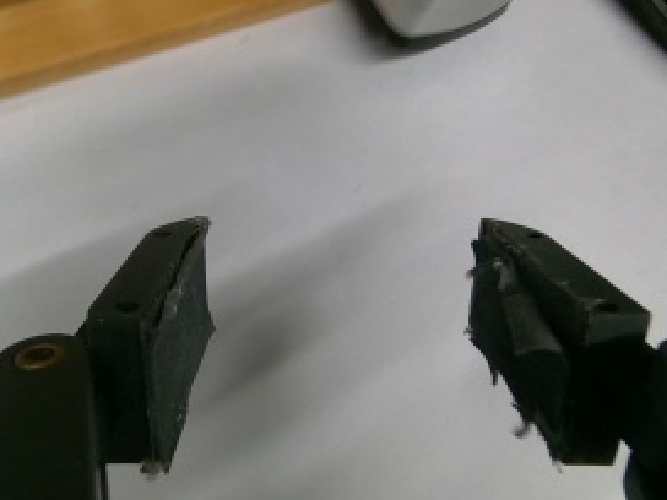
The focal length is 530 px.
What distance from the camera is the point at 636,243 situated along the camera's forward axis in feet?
0.616

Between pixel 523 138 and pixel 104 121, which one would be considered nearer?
pixel 104 121

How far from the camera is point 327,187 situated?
16.0cm

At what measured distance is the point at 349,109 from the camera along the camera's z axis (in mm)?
170

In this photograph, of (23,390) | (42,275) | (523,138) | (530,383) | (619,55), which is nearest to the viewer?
(23,390)

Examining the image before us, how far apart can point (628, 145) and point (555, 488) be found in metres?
0.122

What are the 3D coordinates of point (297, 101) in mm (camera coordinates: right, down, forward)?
(-11, -46, 165)

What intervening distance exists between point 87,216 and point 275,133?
5.9 centimetres

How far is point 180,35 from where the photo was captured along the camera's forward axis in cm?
15.3

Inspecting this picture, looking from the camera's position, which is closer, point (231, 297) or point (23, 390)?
point (23, 390)

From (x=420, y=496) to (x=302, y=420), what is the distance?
3.7cm

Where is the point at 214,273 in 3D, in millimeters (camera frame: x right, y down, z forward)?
(-33, 6, 144)

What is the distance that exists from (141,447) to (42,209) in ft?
0.296

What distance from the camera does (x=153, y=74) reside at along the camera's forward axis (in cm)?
15.3

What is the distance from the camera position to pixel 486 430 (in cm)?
15.5

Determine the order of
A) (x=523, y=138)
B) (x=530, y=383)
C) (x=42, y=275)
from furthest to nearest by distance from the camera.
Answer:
1. (x=523, y=138)
2. (x=42, y=275)
3. (x=530, y=383)

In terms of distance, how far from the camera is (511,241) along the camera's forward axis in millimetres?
92

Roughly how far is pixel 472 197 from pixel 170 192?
3.71 inches

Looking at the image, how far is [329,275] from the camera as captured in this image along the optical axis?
0.153 metres

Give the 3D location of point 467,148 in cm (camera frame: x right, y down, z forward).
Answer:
(4.4, -3.4, 17.8)

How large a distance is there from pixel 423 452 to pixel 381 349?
29mm

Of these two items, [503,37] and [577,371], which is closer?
[577,371]

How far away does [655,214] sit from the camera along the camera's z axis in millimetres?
194
